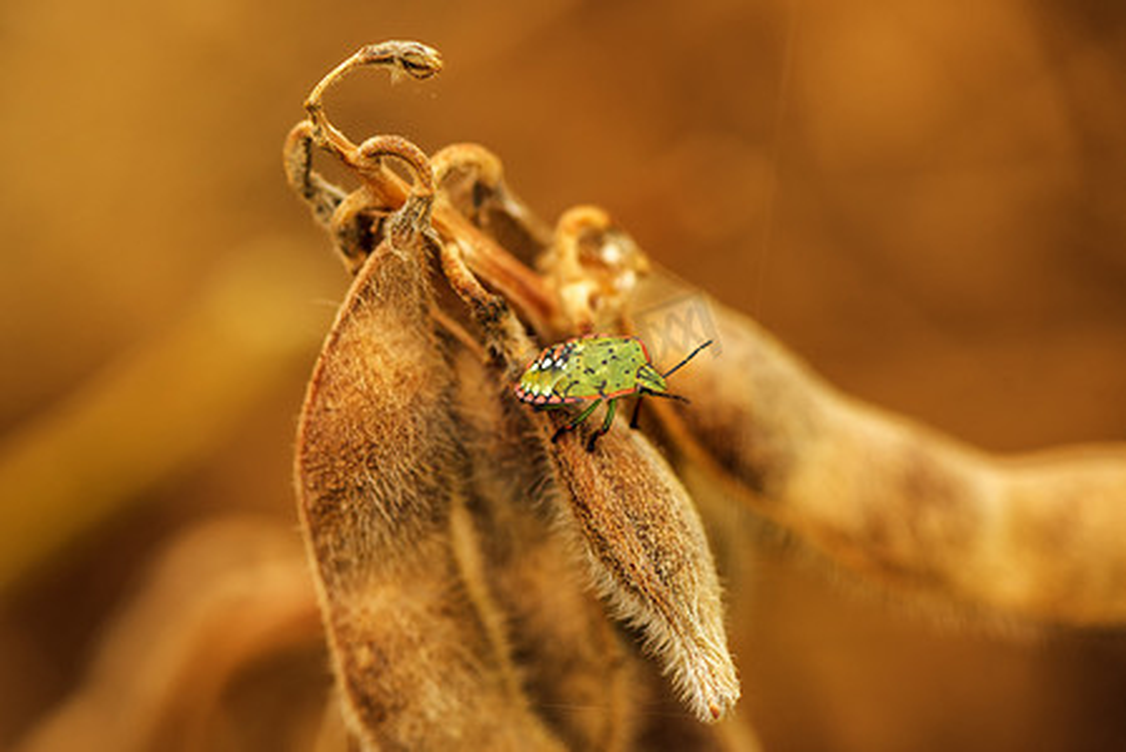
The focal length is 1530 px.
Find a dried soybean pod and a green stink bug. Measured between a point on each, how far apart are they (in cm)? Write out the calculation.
Dried soybean pod: at (628, 527), depth ≈ 9.5 cm
Green stink bug: at (595, 377), depth ≈ 8.9 cm
Gap in the image plane ≈ 1.0 cm
Depth gap = 9.5 - 8.9 = 0.6 cm
Total distance = √(gap in the image plane² + depth gap²) = √(1.0² + 0.6²) = 1.2 cm
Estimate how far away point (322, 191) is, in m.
0.102
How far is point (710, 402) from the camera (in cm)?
11.7
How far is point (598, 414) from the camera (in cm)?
9.5
